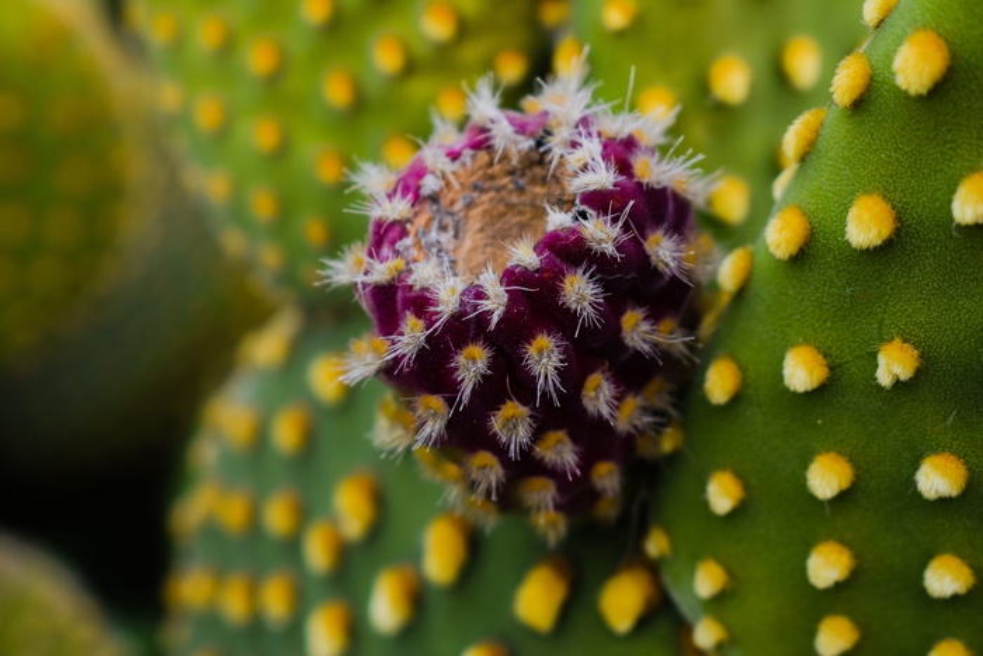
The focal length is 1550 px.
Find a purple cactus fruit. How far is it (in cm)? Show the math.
Position in the image: (531, 297)
Opposite edges: (514, 507), (544, 86)
Apparent size = sqrt((544 - 514)**2 + (507 - 86)**2) = 422 px
Real size ~ 3.2 cm
Depth = focal length * real size / apparent size = 1550 * 3.2 / 422 = 11.8 cm
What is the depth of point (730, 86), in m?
0.136
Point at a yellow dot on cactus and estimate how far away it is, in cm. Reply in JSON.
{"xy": [544, 594], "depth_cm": 13.5}
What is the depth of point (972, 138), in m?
0.107
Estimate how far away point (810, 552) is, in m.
0.121
